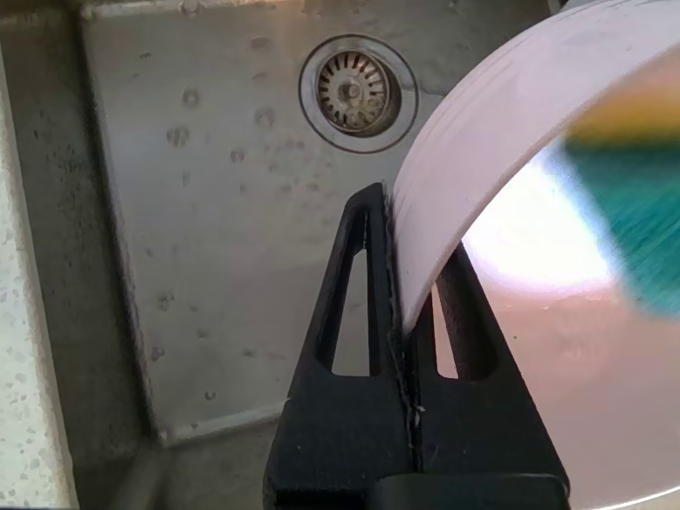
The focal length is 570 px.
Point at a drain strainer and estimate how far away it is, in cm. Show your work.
Position in the image: (355, 76)
Endpoints: (300, 94), (415, 94)
Size in the image = 415 − 300 = 115 px
Physical size ≈ 11.3 cm
Distance = focal length × physical size ÷ size in the image = 570 × 11.3 ÷ 115 = 56.0 cm
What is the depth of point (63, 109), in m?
0.389
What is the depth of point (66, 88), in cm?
41.4
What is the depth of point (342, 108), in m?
0.536
